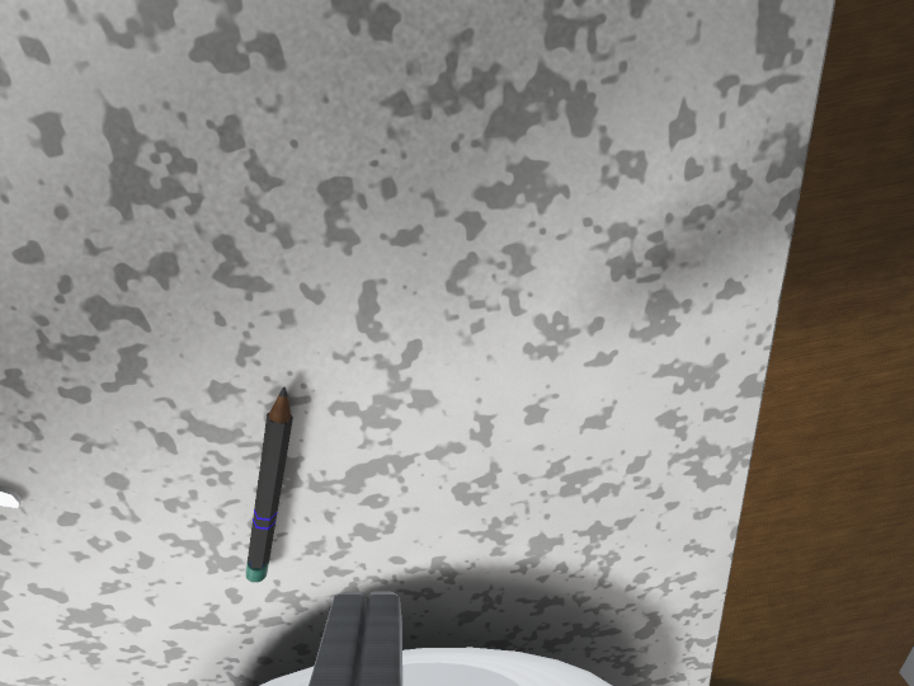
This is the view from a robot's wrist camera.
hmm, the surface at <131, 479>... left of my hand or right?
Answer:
left
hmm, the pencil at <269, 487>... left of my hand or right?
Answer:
left
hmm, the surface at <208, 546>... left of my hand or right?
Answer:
left
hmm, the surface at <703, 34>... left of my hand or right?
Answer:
right
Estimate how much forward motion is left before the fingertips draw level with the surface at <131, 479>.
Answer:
2.1 inches
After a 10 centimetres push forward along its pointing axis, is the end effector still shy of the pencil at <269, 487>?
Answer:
no
